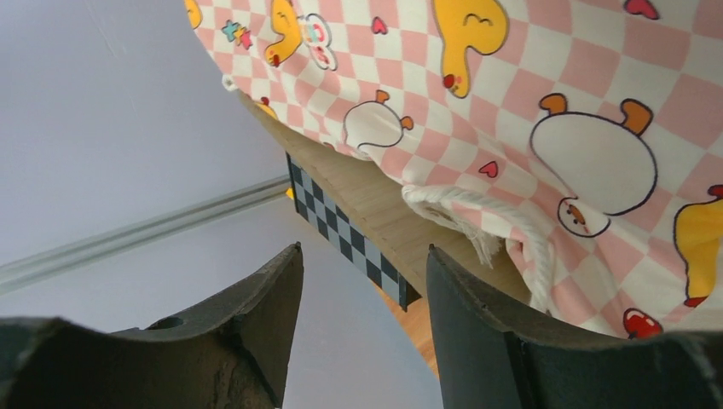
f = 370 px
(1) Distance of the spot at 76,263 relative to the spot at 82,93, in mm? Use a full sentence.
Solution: The vector from the spot at 82,93 to the spot at 76,263 has a length of 310 mm.
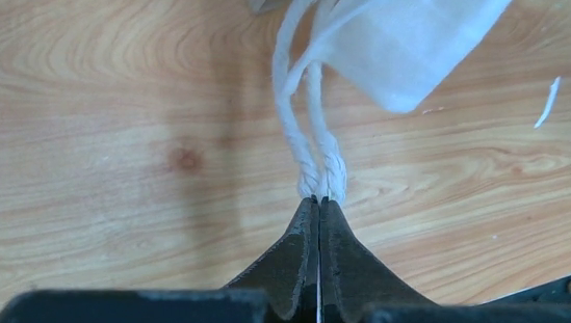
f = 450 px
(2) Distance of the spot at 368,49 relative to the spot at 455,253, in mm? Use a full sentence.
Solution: The vector from the spot at 455,253 to the spot at 368,49 has a length of 147 mm.
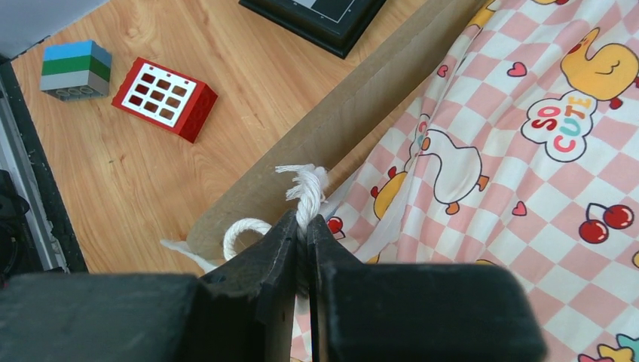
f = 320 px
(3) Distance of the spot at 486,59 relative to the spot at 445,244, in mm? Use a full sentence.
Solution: The vector from the spot at 445,244 to the spot at 486,59 has a length of 111 mm.
